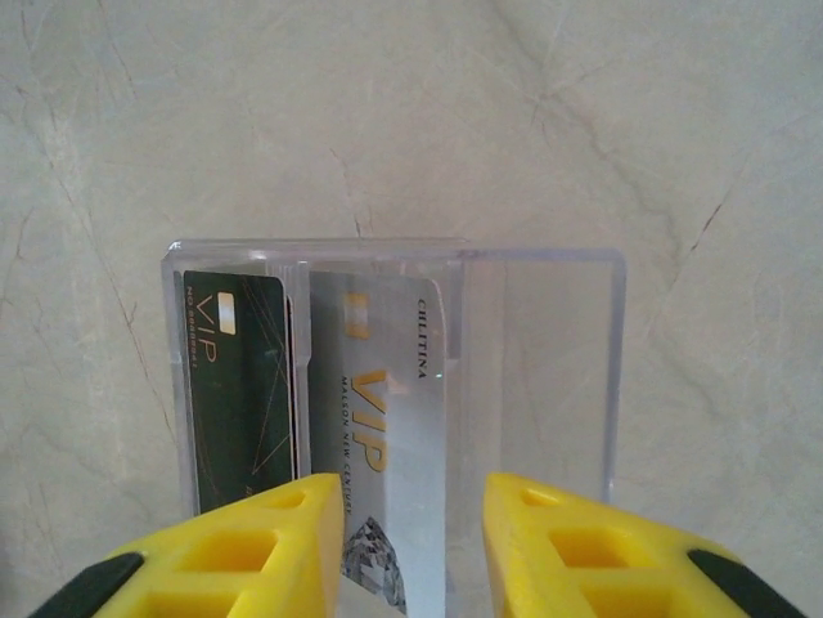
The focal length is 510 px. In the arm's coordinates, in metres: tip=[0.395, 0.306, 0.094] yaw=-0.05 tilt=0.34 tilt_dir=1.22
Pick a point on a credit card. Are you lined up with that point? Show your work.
Credit card: at (376, 367)
Spot straight below the gripper: (403, 454)
Error right in the picture ≈ -0.006 m
Error up in the picture ≈ 0.019 m
Picture right, in the arm's axes = (cos(yaw), sin(yaw)) = (cos(-0.05), sin(-0.05)) = (0.999, -0.050)
Picture up, in the arm's axes = (-sin(yaw), cos(yaw)) = (0.050, 0.999)
Move = error right × picture right + error up × picture up = -0.006 × (0.999, -0.050) + 0.019 × (0.050, 0.999) = (-0.005, 0.019) m
Target = tip + move = (0.395, 0.306) + (-0.005, 0.019) = (0.390, 0.325) m
Length of the move = √((-0.005)² + 0.019²) = 0.01965 m
Lined up (within 0.02 m)? 0.01965 < 0.02, so yes
